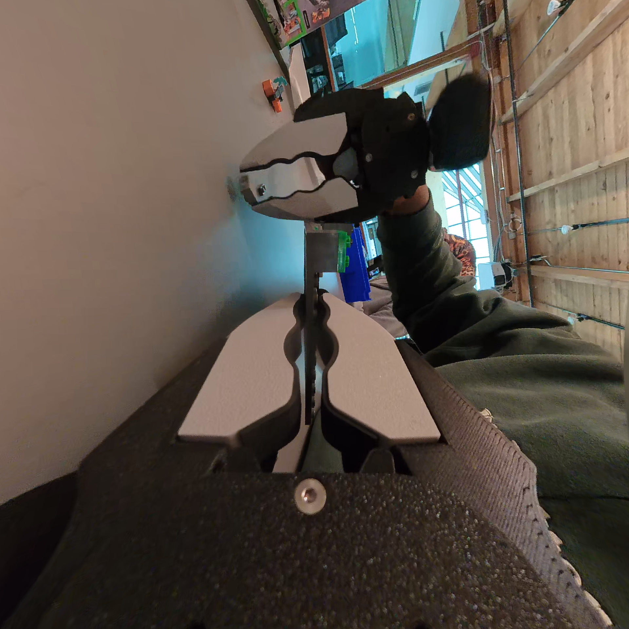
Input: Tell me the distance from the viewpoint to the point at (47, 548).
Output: 67 millimeters
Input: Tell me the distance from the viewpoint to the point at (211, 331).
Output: 162 millimeters
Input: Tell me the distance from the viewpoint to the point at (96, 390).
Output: 94 millimeters
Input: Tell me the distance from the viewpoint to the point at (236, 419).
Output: 67 millimeters
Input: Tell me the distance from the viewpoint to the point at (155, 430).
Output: 64 millimeters
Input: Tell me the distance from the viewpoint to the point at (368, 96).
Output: 203 millimeters
